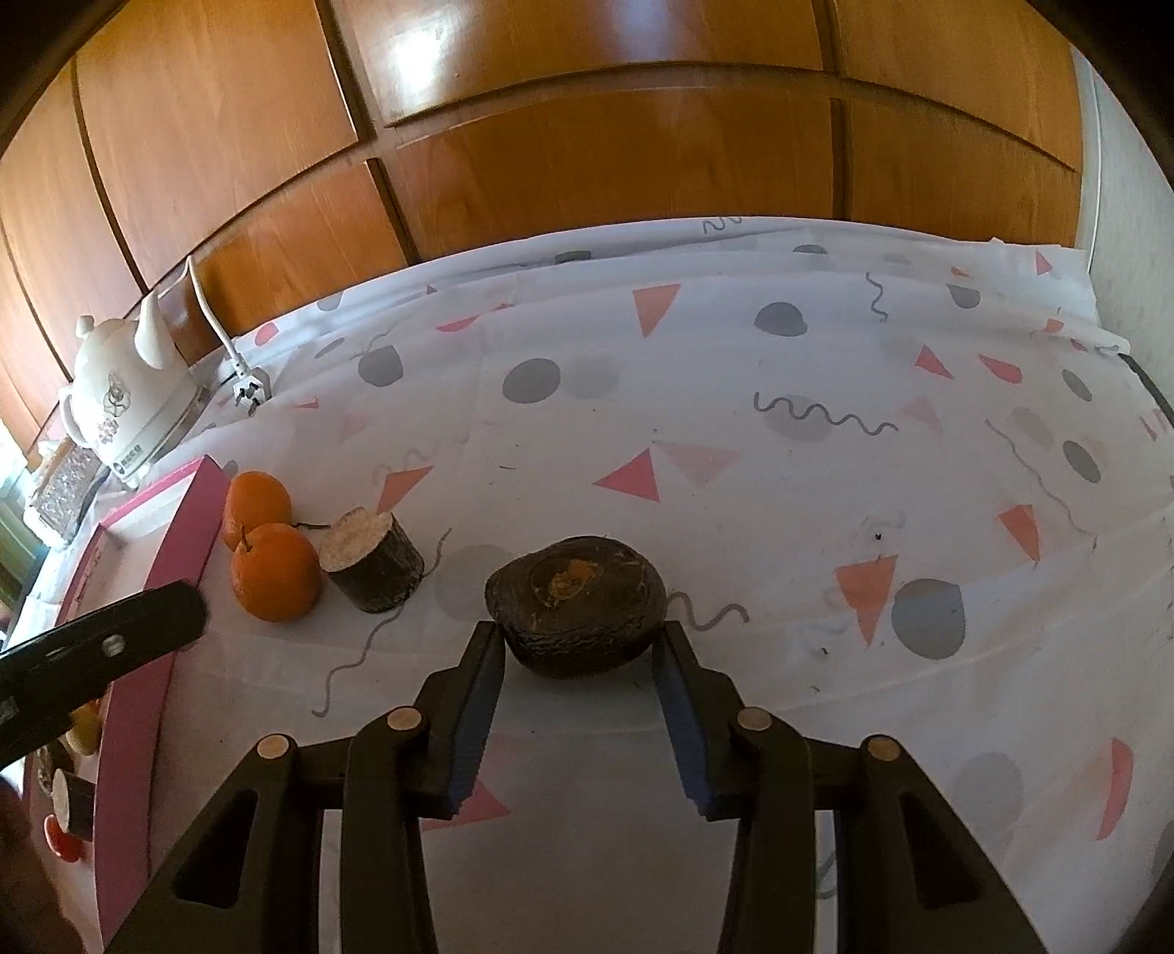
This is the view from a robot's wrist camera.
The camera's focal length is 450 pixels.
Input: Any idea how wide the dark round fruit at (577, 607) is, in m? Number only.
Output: 0.044
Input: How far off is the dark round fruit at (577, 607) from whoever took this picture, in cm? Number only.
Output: 11.1
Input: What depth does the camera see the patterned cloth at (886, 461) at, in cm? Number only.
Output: 15.0
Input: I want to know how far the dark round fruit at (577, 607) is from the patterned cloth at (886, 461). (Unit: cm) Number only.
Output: 13.9
